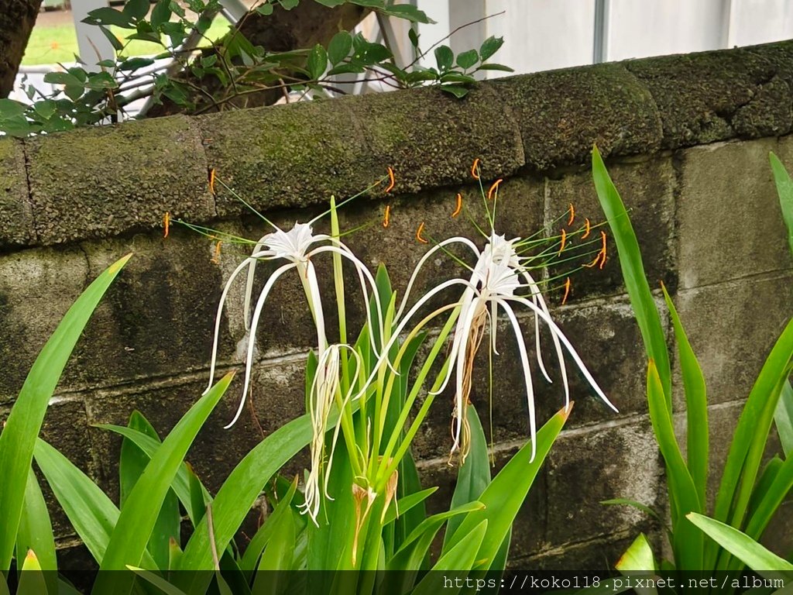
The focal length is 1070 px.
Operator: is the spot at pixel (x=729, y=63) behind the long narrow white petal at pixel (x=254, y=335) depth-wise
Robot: yes
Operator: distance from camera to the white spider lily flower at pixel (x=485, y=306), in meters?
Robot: 1.1 m
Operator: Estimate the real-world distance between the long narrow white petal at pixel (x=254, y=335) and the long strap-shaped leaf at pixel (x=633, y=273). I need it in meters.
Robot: 0.6 m
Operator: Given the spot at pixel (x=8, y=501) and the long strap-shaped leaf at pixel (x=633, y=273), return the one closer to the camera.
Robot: the spot at pixel (x=8, y=501)
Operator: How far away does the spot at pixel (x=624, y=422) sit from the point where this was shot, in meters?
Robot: 1.7 m
